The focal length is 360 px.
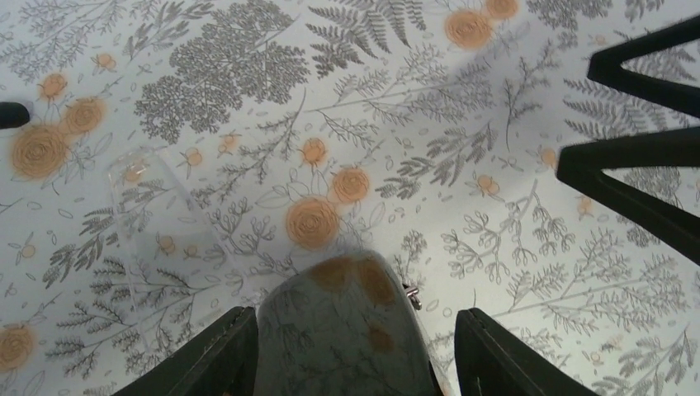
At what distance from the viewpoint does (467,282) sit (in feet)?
0.847

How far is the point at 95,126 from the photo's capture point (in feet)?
0.921

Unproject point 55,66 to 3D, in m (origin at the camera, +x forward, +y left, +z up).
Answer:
(0.293, 0.245, 0.108)

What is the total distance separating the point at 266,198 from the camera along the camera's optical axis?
269 mm

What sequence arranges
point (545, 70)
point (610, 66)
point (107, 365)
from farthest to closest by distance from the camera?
1. point (545, 70)
2. point (107, 365)
3. point (610, 66)

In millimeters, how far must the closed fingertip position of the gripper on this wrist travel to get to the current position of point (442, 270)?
178

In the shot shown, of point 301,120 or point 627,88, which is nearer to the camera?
point 627,88

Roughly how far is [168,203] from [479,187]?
0.236 meters

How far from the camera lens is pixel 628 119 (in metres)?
0.292

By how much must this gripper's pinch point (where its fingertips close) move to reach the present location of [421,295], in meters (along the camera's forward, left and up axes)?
(0.160, -0.048, -0.036)

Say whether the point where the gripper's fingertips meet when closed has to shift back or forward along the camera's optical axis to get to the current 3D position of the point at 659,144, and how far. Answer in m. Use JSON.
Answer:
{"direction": "forward", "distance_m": 0.018}

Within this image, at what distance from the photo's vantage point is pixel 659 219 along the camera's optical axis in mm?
126

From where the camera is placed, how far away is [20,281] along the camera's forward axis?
25.1 cm

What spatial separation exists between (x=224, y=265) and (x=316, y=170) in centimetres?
9.7

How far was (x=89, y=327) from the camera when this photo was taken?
9.66 inches

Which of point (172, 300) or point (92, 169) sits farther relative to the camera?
point (92, 169)

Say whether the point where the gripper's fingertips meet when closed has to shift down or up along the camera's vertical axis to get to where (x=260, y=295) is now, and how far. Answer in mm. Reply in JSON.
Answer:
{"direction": "down", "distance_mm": 36}

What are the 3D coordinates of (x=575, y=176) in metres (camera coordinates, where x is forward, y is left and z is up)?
(0.138, -0.087, 0.008)

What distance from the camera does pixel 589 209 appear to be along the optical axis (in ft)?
0.895

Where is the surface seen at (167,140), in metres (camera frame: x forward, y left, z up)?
(0.279, 0.144, 0.044)

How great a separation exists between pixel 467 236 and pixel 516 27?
7.56 inches

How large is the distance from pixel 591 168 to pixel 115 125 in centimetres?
31.8

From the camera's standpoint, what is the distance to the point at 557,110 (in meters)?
0.292

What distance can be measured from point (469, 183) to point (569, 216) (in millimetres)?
80

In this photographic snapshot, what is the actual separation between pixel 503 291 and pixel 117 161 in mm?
306

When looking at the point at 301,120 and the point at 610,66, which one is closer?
the point at 610,66

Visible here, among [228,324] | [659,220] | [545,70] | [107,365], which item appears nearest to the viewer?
[228,324]
